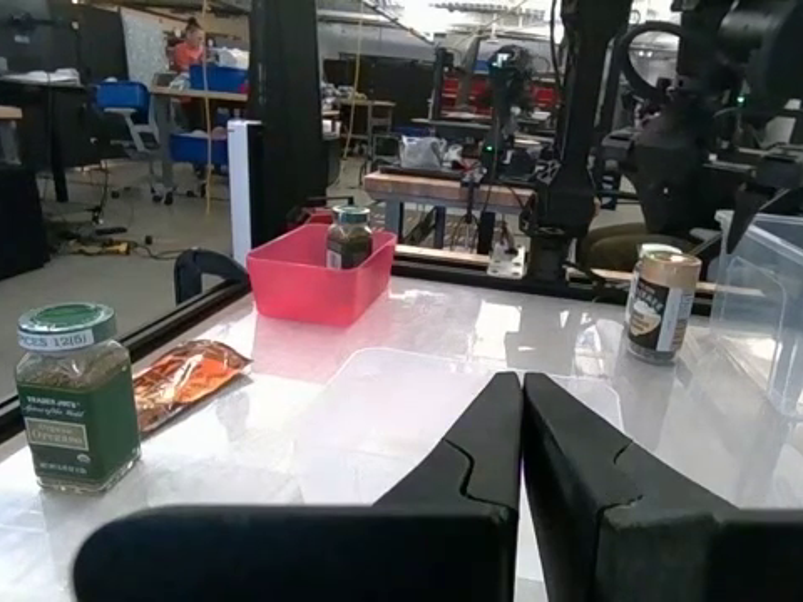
Would it be wrong to say the gripper is to the right of the green lid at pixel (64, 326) in the wrist camera image? No
From the viewpoint of someone looking back toward the camera, is the green lid on their right or left? Right
